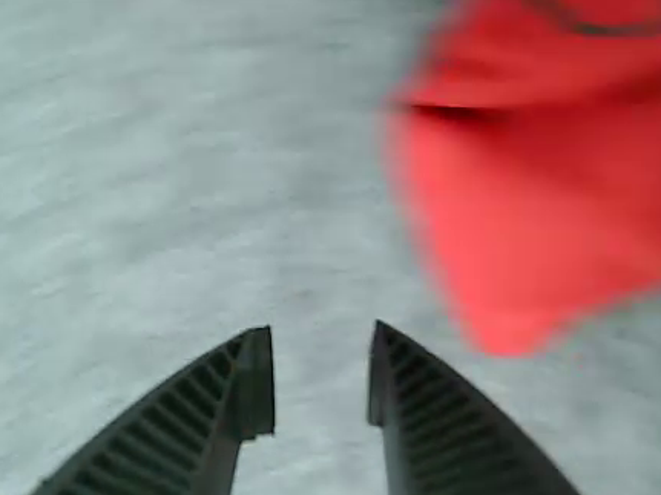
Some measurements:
Question: How far into the scene is the spot at (20, 328), counting from the camera? Report lengths in mm.
Answer: Approximately 269 mm.

Question: how far apart the spot at (258, 322) and the spot at (316, 245)
Report lengths in mm.
Answer: Approximately 37 mm.

Question: In this picture, how far from the camera is the spot at (612, 429)? Report lengths in mm.
Answer: Approximately 246 mm.

